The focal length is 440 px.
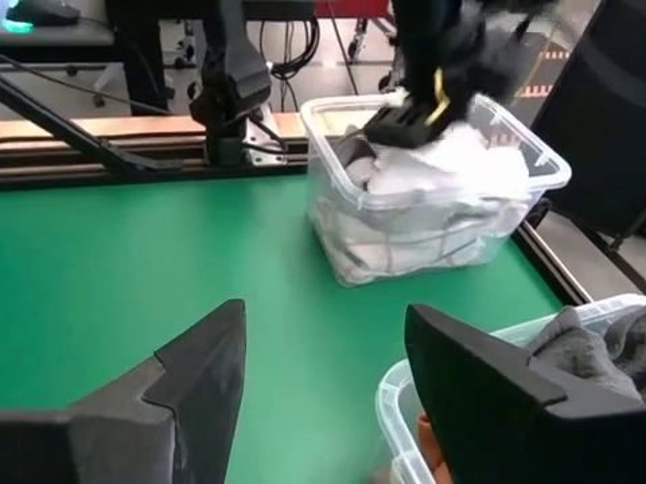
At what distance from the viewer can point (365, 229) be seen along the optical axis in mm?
459

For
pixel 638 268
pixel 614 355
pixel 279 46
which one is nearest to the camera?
pixel 614 355

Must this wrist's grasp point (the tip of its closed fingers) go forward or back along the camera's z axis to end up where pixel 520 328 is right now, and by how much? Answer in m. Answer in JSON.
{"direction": "forward", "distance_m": 0.201}

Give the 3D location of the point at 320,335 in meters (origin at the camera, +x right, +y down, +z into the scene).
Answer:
(-0.003, 0.098, 0.460)

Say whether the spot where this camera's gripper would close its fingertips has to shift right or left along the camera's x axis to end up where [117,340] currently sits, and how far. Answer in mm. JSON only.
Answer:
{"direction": "left", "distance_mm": 206}

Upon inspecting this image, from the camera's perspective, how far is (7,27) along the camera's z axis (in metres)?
0.739

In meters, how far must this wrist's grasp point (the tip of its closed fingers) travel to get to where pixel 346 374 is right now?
0.342

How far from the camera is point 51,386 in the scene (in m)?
0.375

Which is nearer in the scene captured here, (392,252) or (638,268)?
(392,252)

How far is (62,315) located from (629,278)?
208.5 centimetres

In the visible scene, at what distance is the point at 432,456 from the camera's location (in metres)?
0.286

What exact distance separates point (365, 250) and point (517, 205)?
0.543ft

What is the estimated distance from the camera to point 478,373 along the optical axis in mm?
75

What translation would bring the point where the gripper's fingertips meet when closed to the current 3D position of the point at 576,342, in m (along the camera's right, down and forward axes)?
(0.165, 0.047, 0.191)

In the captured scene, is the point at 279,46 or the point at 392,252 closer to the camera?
the point at 392,252

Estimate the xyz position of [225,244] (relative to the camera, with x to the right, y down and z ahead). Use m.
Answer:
(-0.122, 0.003, 0.534)

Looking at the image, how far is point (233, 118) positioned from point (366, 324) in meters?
0.308

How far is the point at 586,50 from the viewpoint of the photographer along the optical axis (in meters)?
1.692

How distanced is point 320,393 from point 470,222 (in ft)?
0.791

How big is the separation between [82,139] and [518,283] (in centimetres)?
57.0

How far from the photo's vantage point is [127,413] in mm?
53

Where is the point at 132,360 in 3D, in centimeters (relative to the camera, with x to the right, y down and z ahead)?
(-18.4, 11.5, 40.5)

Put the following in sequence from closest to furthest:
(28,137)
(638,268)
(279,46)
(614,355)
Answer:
1. (614,355)
2. (28,137)
3. (279,46)
4. (638,268)

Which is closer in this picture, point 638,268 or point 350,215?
point 350,215

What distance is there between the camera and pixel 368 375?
1.426ft

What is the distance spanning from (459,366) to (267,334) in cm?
38.7

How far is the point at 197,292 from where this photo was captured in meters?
0.475
